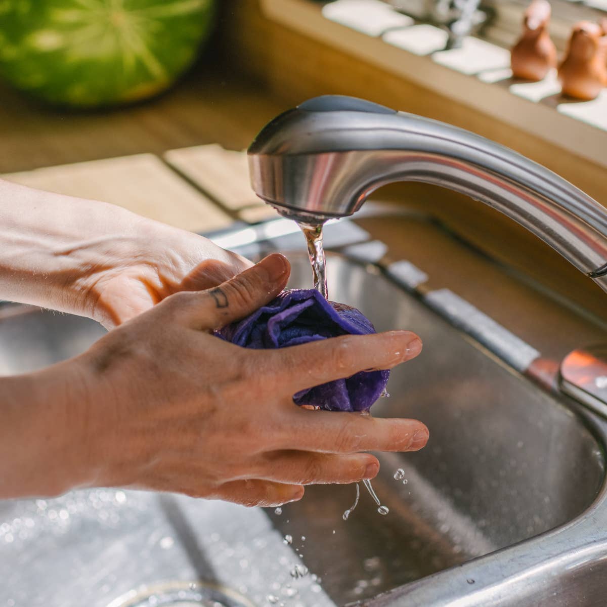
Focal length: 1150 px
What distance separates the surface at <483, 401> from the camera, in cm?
About 75.0 cm
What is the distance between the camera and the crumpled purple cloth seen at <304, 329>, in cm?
About 54.9 cm
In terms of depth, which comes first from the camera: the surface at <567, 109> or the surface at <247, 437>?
The surface at <247, 437>
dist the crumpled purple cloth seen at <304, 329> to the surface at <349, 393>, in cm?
About 3.8 cm
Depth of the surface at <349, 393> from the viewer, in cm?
About 55.5 cm
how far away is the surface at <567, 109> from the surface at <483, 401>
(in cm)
About 20.9 cm
